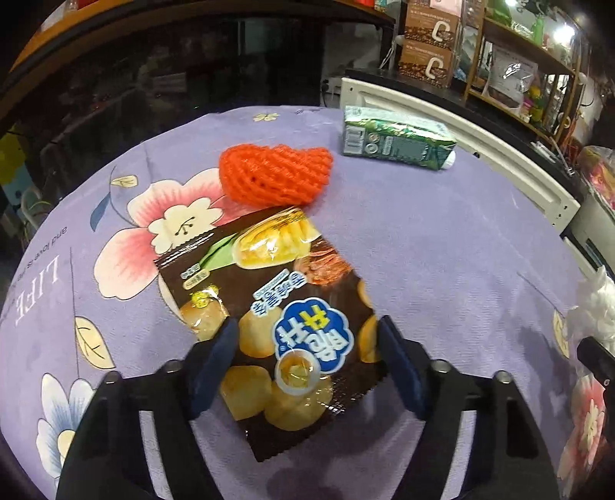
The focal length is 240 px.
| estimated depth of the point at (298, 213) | 15.4 centimetres. |
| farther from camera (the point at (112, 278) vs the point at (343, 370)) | The point at (112, 278). |
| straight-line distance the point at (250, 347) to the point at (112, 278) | 12.5 centimetres. |
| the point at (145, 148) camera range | 25.3 centimetres. |
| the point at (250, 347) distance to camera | 10.3 centimetres. |
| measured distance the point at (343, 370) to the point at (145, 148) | 36.1 centimetres. |
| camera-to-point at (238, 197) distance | 15.8 centimetres. |
